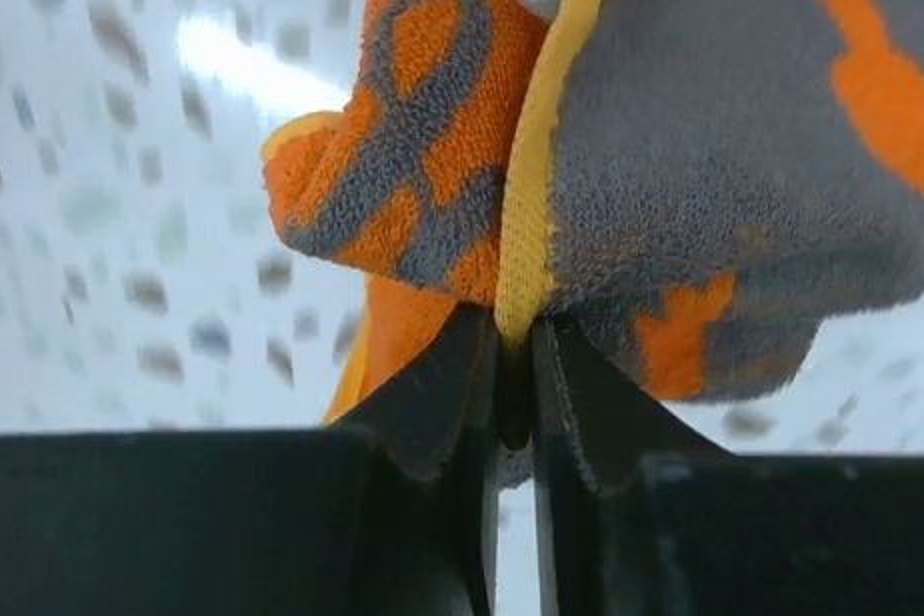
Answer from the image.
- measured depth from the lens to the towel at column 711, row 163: 13.7 centimetres
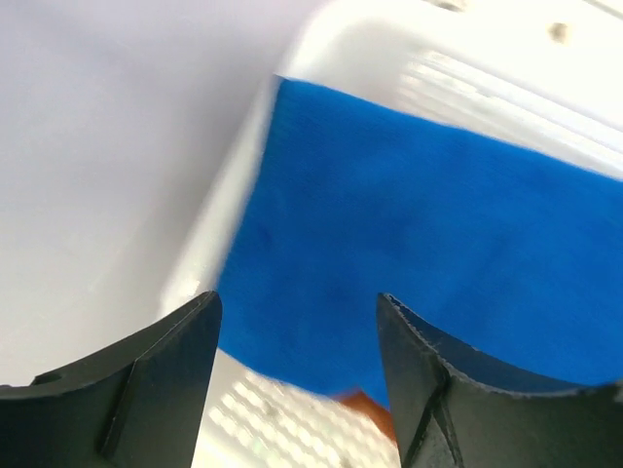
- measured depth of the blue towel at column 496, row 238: 21.0 centimetres
